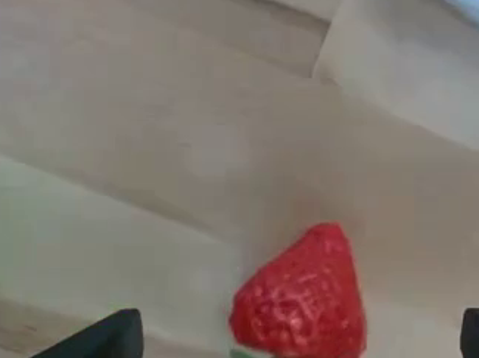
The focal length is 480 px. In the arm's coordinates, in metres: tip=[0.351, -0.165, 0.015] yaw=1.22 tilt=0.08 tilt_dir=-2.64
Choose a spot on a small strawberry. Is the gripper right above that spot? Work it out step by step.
Small strawberry: pixel (301, 299)
Spot straight below the gripper: (316, 329)
Gap right in the picture ≈ -0.003 m
Gap up in the picture ≈ 0.009 m
Picture right, in the arm's axes = (cos(yaw), sin(yaw)) = (cos(1.22), sin(1.22)) = (0.344, 0.939)
Picture up, in the arm's axes = (-sin(yaw), cos(yaw)) = (-0.939, 0.344)
Move = gap right · picture right + gap up · picture up = -0.003 · (0.344, 0.939) + 0.009 · (-0.939, 0.344) = (-0.009, 0.000) m
New position = tip + move = (0.351, -0.165) + (-0.009, 0.000) = (0.342, -0.165) m
Distance to move = √((-0.009)² + 0.000²) = 0.009 m
Lined up (within 0.02 m)? 0.009 < 0.02, so yes
